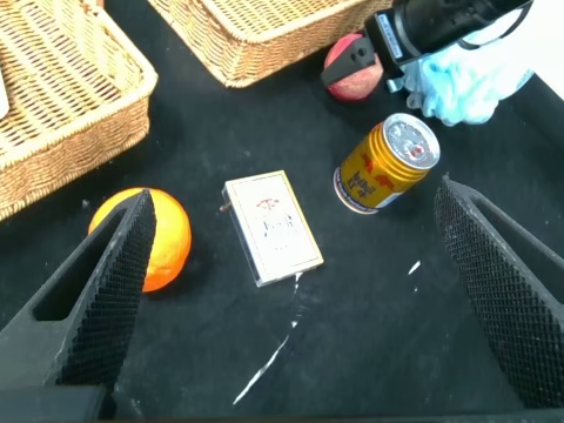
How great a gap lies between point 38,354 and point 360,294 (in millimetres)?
323

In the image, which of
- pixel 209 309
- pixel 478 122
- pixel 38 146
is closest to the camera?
pixel 38 146

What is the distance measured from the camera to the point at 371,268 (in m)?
0.379

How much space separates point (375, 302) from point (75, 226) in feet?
0.895

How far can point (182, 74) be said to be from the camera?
396 mm

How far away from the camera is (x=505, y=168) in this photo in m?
0.523

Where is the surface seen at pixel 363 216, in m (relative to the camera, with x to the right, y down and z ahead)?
(0.085, 0.006, 0.403)

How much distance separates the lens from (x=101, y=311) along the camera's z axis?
0.080m

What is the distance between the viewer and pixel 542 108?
0.619m

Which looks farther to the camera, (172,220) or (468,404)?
(468,404)

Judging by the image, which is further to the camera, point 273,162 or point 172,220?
point 273,162

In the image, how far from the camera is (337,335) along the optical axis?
336mm

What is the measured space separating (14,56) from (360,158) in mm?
330

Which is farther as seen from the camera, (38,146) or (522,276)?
(38,146)

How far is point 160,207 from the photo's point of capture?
25.8 cm

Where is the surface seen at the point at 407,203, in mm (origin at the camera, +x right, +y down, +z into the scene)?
(140, -9, 433)

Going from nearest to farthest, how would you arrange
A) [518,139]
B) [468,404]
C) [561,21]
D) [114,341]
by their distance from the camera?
[114,341], [468,404], [518,139], [561,21]

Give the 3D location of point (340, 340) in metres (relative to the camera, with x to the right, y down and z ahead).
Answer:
(0.051, 0.113, 0.335)

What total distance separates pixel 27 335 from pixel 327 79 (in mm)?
395

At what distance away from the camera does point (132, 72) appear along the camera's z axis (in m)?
0.314

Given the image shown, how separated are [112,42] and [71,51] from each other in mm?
71

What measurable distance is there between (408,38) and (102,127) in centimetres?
27.8

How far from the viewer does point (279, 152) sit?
398 mm
